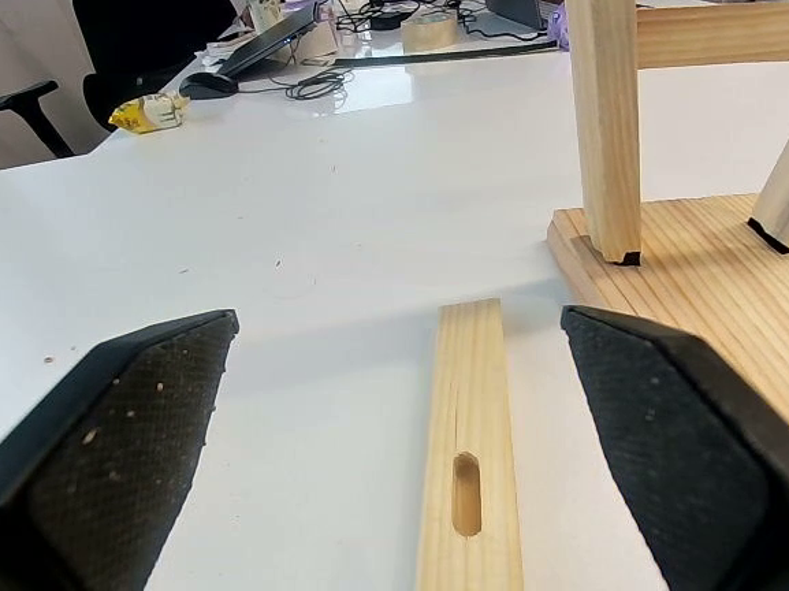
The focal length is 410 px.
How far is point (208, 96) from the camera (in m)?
0.702
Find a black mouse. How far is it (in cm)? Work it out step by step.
Location: (203, 85)
Opposite edges: (181, 86), (238, 86)
Size in pixels = 238 - 181 = 57 px
Physical size ≈ 10.0 cm
Distance from the camera = focal length · physical size / size in pixels = 410 · 10.0 / 57 = 71.9 cm
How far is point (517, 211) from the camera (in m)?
0.330
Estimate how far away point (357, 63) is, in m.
0.764
